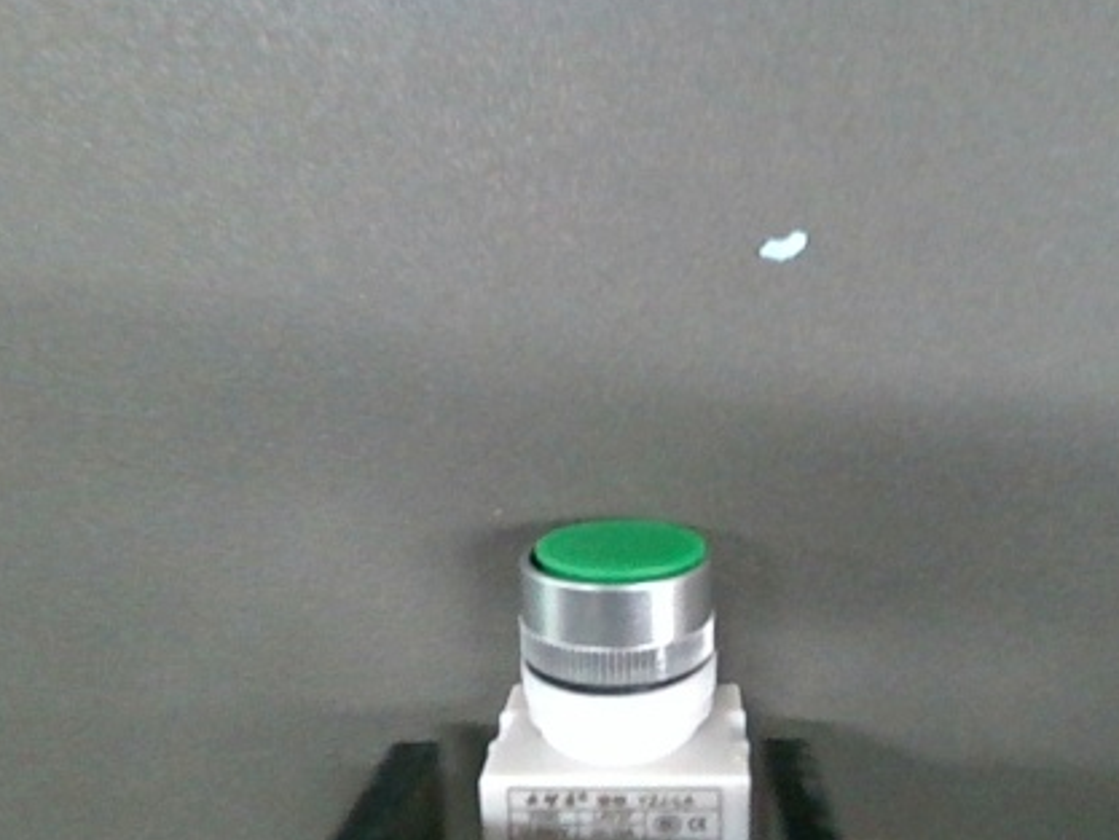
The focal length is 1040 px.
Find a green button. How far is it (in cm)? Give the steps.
Pixel: (621, 551)
Endpoints: (535, 552), (707, 552)
Apparent span = 707 - 535 = 172 px
True span ≈ 2.4 cm
Distance from the camera = focal length · true span / apparent span = 1040 · 2.4 / 172 = 14.5 cm
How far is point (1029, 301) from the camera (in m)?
0.153
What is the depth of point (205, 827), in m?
0.173
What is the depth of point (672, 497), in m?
0.160
